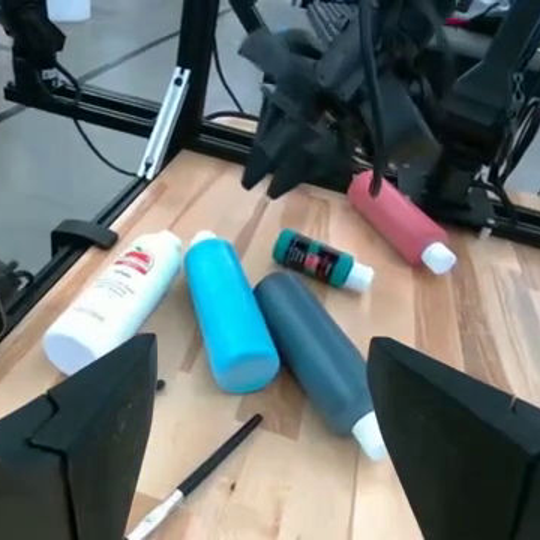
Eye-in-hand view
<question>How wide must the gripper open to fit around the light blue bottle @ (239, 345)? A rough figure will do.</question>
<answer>About 0.05 metres across.</answer>
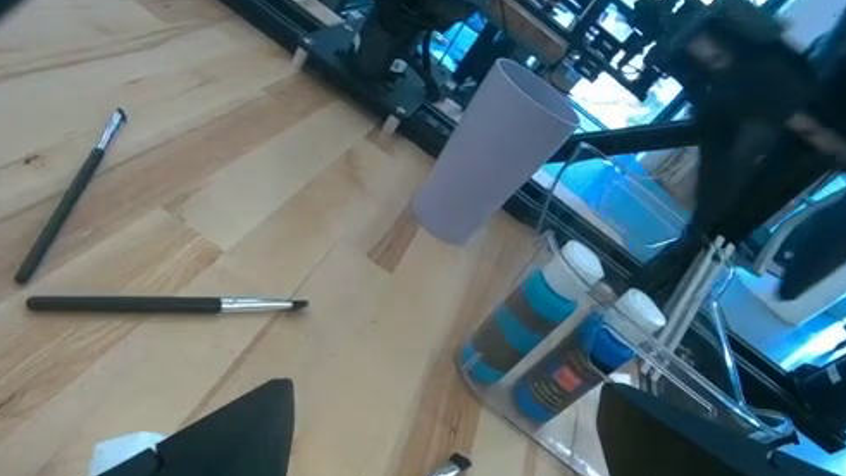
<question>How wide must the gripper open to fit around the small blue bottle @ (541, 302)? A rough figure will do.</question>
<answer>About 0.03 metres across.</answer>
